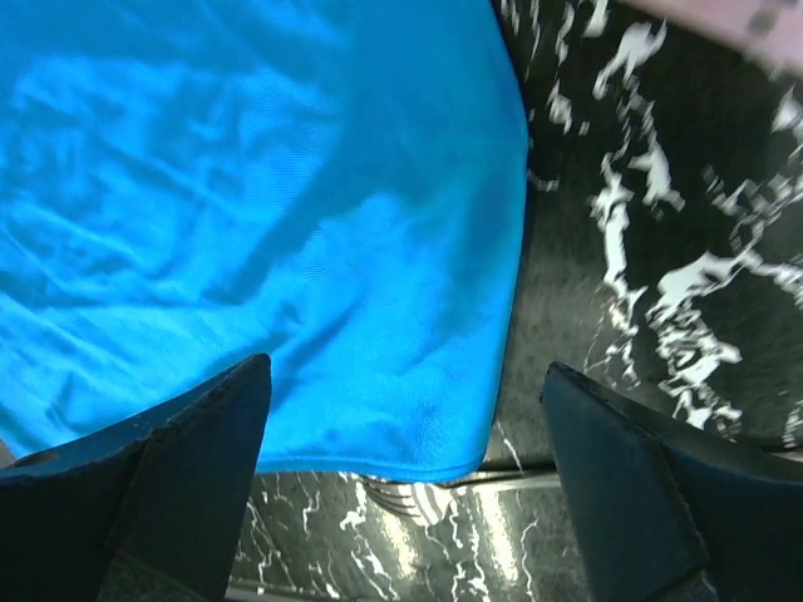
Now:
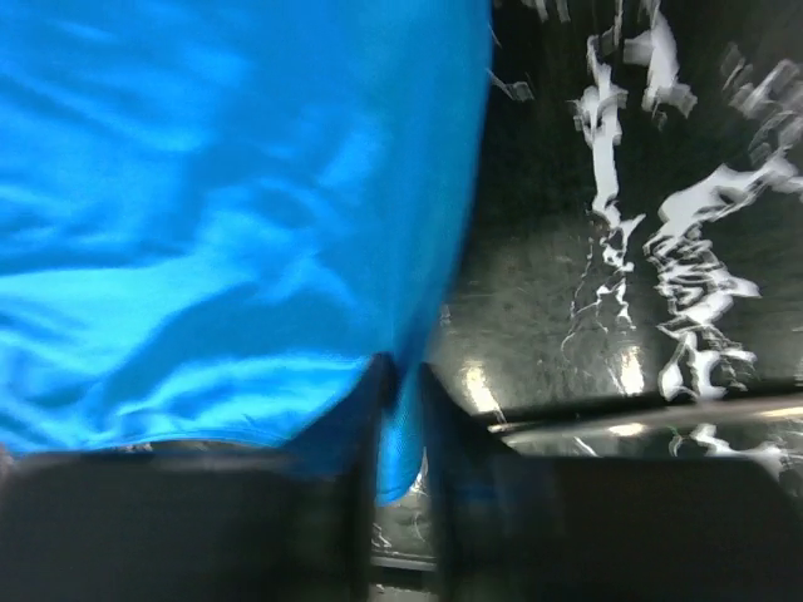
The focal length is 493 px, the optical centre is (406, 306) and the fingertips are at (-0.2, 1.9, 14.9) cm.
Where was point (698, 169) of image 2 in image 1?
[688, 254]
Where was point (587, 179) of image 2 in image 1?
[600, 257]
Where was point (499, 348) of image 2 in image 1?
[520, 397]
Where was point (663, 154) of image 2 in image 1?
[660, 241]
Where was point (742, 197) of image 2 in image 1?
[724, 277]
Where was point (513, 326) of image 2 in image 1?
[533, 378]
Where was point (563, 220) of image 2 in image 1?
[580, 288]
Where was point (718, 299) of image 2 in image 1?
[708, 362]
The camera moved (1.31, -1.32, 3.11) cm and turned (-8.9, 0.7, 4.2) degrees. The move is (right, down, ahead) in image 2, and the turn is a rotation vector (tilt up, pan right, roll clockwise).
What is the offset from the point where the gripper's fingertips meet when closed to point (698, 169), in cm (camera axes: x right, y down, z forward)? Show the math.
Same point in image 1: (688, 254)
Lens distortion: small
Corrected for the turn = (688, 254) rotated by (8.9, -0.7, -4.2) degrees = (682, 154)
Disparity in x = 682 − 698 = -16 px
Pixels from centre = 682 − 406 = 276 px
Depth = (focal length × move right − pixels from centre × move ahead) / disparity = (493 × 1.31 − 276 × 3.11) / (-16) = (645.83 − 858.36) / (-16) = -212.53 / (-16) = 13.3 cm
Right of the camera = (x − centre x) × depth / focal length = (698 − 406) × 13.3 / 493 = 7.9 cm
Down from the camera = (y − centre y) × depth / focal length = (169 − 306) × 13.3 / 493 = -3.7 cm
Offset = (right, down, depth) − fingertips = (7.9, -3.7, 13.3) − (-0.2, 1.9, 14.9) = (8.1, -5.6, -1.6) cm
Is that point where the fingertips would close? no
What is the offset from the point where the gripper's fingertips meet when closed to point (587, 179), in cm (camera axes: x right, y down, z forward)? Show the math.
Same point in image 1: (600, 257)
Lens distortion: small
Corrected for the turn = (600, 257) rotated by (8.9, -0.7, -4.2) degrees = (592, 164)
Disparity in y = 164 − 179 = -15 px
Pixels from centre = 164 − 306 = -142 px
Depth = (focal length × move down − pixels from centre × move ahead) / disparity = (493 × (-1.32) − (-142) × 3.11) / (-15) = (-650.76 − (-441.62)) / (-15) = -209.14 / (-15) = 13.9 cm
Right of the camera = (x − centre x) × depth / focal length = (587 − 406) × 13.9 / 493 = 5.1 cm
Down from the camera = (y − centre y) × depth / focal length = (179 − 306) × 13.9 / 493 = -3.6 cm
Offset = (right, down, depth) − fingertips = (5.1, -3.6, 13.9) − (-0.2, 1.9, 14.9) = (5.3, -5.5, -1.0) cm
Is that point where the fingertips would close? no
